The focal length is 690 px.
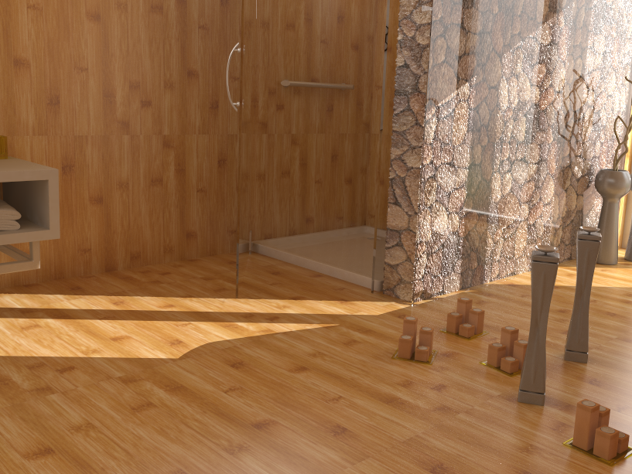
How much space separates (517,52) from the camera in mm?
3192

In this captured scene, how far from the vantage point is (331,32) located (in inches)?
159

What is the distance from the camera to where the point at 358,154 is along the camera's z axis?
4.38 metres

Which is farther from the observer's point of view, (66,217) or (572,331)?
(66,217)

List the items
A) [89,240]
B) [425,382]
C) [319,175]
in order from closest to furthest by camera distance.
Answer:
[425,382] → [89,240] → [319,175]

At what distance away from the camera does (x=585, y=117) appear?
376cm

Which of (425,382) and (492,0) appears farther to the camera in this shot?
(492,0)

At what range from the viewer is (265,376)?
220 cm

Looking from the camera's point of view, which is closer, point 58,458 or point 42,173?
point 58,458

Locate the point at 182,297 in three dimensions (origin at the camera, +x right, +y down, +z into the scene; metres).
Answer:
(-0.57, 0.26, 3.00)

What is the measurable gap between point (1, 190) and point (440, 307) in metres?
1.94

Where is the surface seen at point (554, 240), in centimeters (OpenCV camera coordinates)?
(132, 2, 375)

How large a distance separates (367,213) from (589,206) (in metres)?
1.39

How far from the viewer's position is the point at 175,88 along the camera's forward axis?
342 cm

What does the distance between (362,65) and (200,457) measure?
3065mm

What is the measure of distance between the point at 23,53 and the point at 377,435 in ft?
7.18

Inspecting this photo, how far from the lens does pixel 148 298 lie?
2.97 metres

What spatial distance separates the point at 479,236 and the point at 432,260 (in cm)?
35

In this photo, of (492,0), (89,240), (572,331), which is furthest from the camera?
(89,240)

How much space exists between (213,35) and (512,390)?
7.64ft

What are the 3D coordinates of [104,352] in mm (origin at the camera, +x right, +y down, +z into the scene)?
(-715, 389, 2364)

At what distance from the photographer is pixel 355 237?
4294 millimetres

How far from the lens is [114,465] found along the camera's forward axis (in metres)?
1.67
